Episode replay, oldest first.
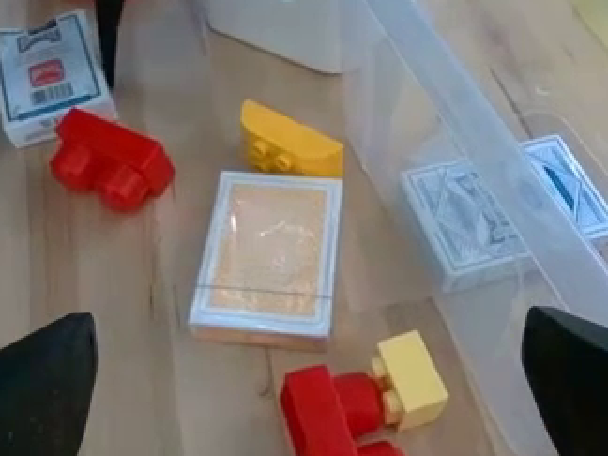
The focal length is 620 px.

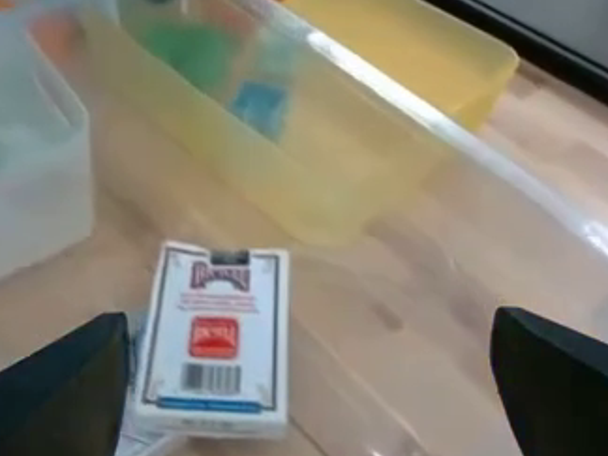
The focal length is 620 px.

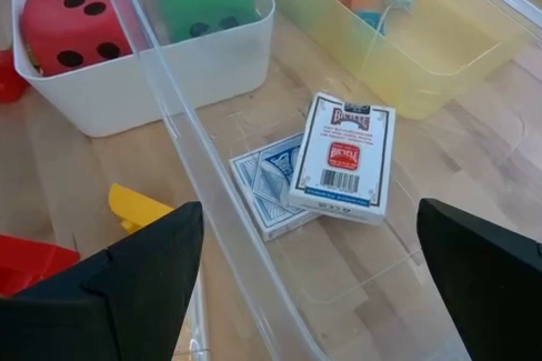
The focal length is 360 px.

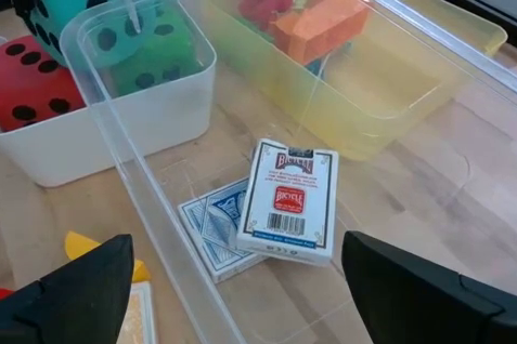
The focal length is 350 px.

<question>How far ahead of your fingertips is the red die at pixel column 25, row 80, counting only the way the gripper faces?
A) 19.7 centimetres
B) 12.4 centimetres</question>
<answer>A</answer>
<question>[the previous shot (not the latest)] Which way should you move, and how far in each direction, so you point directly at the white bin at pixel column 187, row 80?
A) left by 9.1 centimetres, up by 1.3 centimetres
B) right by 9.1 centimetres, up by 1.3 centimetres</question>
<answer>A</answer>
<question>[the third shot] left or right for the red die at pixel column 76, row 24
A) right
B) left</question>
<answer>B</answer>
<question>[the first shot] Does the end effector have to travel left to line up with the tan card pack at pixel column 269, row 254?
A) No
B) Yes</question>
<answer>B</answer>
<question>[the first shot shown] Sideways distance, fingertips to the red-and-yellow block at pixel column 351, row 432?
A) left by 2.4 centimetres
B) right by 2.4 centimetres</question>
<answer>B</answer>
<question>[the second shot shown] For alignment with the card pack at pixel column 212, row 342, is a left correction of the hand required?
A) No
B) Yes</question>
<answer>B</answer>
